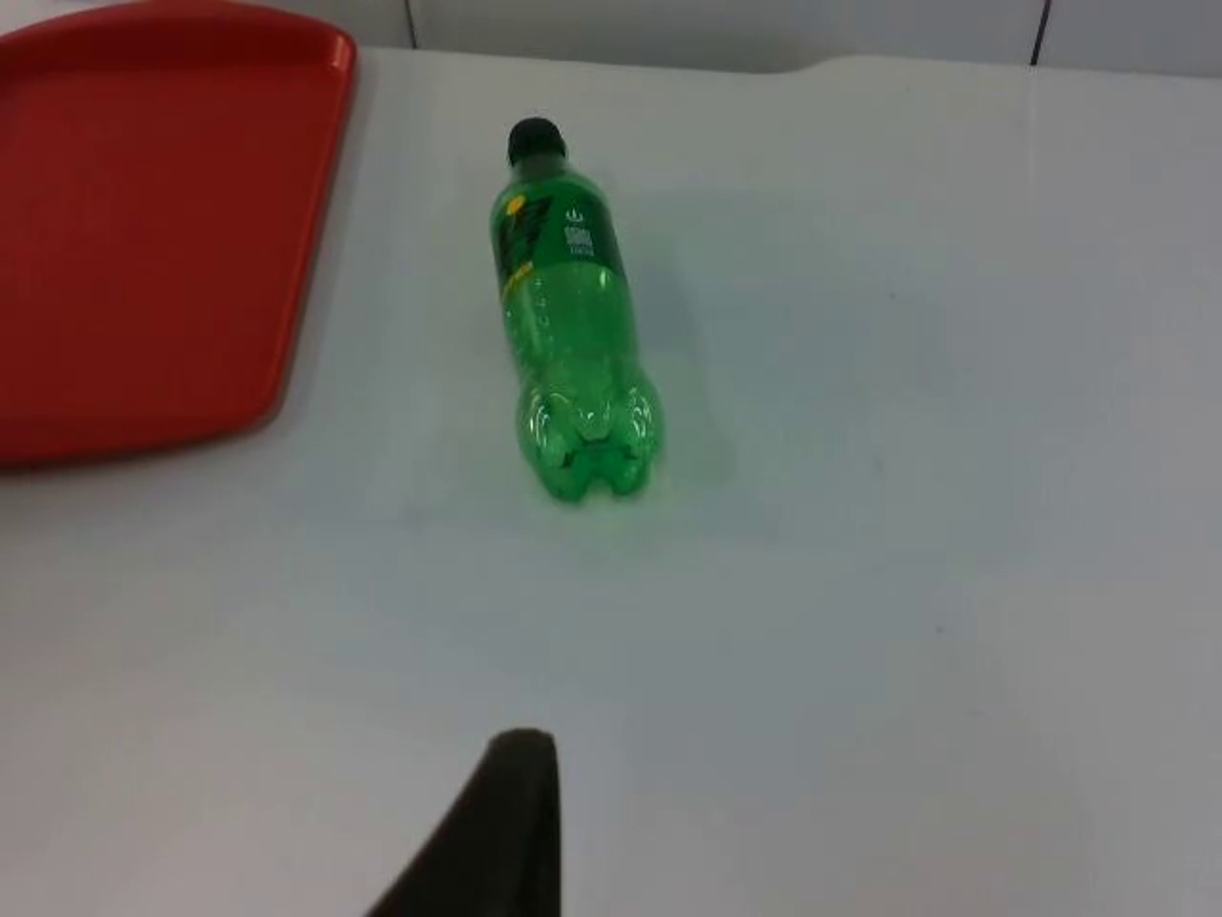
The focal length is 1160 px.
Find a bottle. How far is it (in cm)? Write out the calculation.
Position in the image: (587, 405)
Edge pixels: (504, 316), (629, 299)
Apparent size = sqrt((629 - 504)^2 + (316 - 299)^2) = 126 px
Actual size: about 5.7 cm
Depth = focal length * actual size / apparent size = 1160 * 5.7 / 126 = 52.5 cm
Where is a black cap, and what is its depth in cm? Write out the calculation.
Position in the image: (531, 134)
Edge pixels: (508, 144), (560, 134)
Apparent size = sqrt((560 - 508)^2 + (144 - 134)^2) = 53 px
Actual size: about 2.8 cm
Depth = focal length * actual size / apparent size = 1160 * 2.8 / 53 = 61.3 cm
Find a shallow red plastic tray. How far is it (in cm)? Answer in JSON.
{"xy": [172, 132], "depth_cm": 69.4}
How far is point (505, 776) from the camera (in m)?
0.101
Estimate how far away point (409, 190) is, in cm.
65.7
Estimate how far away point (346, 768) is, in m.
0.431
